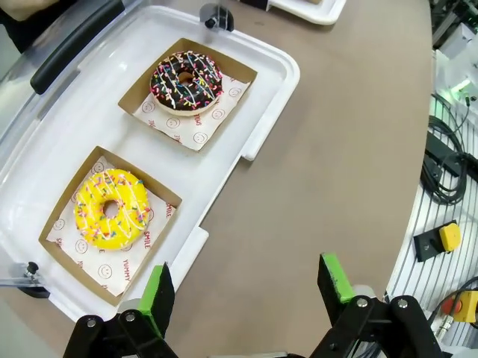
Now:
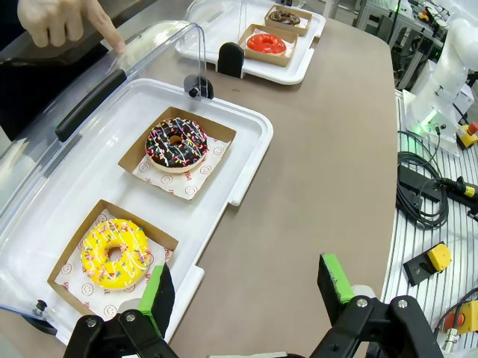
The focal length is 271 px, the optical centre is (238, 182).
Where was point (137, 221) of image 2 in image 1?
[136, 172]
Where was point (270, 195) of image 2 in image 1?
[289, 150]
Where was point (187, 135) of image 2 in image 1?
[200, 73]
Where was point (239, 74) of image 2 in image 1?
[264, 6]
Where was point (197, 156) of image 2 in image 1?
[209, 99]
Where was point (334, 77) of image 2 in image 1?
[370, 24]
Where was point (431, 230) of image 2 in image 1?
[446, 205]
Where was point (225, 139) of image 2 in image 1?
[243, 79]
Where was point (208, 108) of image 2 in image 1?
[226, 42]
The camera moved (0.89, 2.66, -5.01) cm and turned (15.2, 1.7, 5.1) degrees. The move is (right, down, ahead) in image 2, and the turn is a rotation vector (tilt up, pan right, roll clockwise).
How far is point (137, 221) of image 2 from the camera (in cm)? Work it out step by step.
Same point in image 1: (136, 172)
Lens distortion: too large to triangulate
Depth ≈ 33.5 cm
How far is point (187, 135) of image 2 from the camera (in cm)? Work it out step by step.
Same point in image 1: (200, 73)
Lens distortion: too large to triangulate
Depth ≈ 40.0 cm
